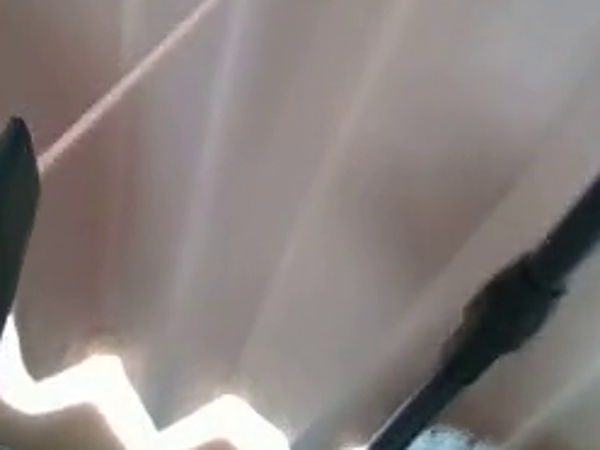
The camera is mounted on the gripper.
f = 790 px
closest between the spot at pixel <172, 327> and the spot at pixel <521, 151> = The spot at pixel <521, 151>
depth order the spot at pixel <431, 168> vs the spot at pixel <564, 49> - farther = The spot at pixel <431, 168>
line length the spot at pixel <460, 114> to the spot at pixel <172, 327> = 19.8 inches
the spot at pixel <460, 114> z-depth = 24.2 inches
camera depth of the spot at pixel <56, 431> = 40.9 inches
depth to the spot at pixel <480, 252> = 29.9 inches
